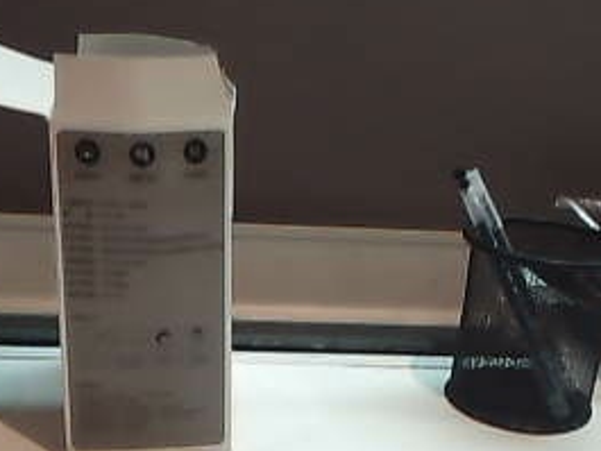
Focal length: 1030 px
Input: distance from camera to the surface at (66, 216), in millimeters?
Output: The surface at (66, 216) has a depth from the camera of 448 mm.
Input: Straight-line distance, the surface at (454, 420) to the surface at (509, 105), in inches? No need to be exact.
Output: Measured point to point, the surface at (454, 420) and the surface at (509, 105) are 10 in apart.
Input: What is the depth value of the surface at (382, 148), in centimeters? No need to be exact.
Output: The range from the camera to the surface at (382, 148) is 74 cm.
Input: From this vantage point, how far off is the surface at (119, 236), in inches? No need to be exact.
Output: From where the picture was taken, the surface at (119, 236) is about 18 in away.
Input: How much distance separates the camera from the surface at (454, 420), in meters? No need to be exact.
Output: In camera coordinates, the surface at (454, 420) has a depth of 0.56 m.
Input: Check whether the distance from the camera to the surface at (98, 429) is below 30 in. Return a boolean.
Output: true
